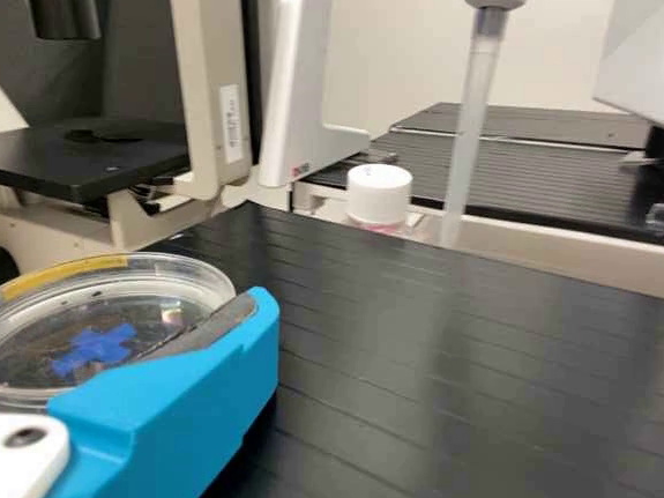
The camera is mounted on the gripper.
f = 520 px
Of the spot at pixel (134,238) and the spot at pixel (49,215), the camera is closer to the spot at pixel (134,238).
